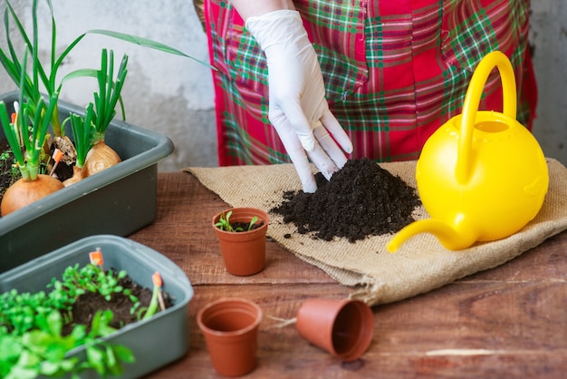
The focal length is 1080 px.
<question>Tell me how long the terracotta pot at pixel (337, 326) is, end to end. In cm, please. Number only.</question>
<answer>7.1</answer>
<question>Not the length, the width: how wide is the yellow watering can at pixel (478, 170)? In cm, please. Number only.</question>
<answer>13.2</answer>
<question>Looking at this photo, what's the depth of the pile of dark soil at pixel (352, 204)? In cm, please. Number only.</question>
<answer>116.3</answer>
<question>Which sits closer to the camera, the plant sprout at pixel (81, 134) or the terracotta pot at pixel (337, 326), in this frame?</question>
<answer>terracotta pot</answer>
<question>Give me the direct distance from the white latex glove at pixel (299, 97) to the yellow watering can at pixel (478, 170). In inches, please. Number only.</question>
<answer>9.9</answer>
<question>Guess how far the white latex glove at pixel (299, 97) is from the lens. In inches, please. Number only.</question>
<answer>48.6</answer>
